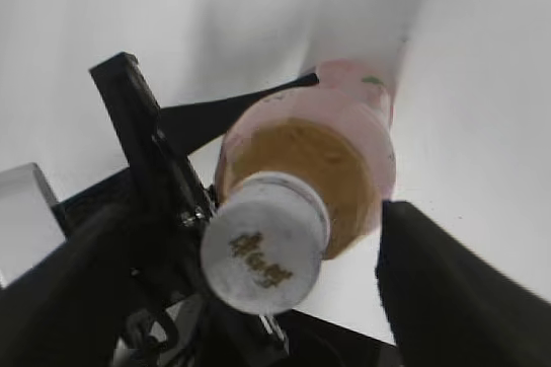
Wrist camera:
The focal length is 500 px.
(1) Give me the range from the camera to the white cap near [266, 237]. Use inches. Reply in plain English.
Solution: The white cap near [266, 237] lies at roughly 4.7 inches from the camera.
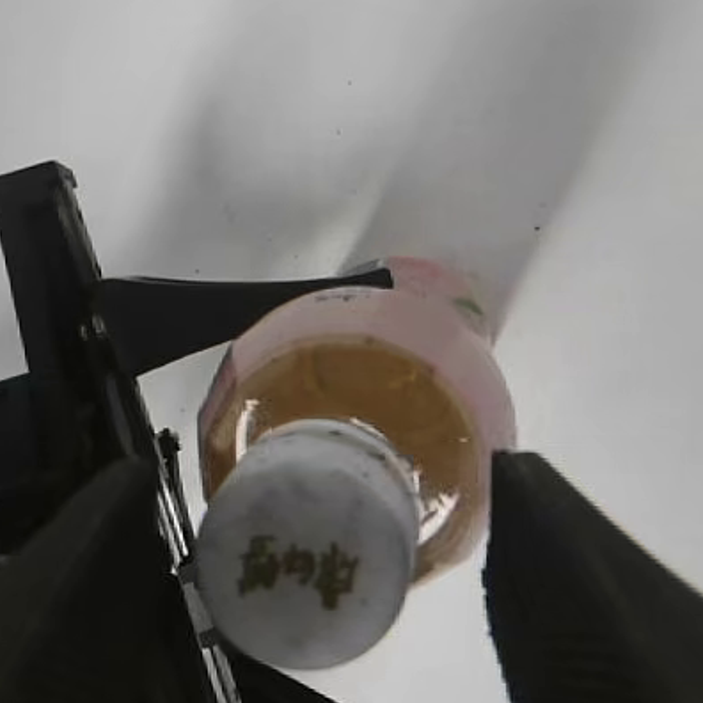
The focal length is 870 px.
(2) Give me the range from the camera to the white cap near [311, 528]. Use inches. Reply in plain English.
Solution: The white cap near [311, 528] lies at roughly 4.5 inches from the camera.
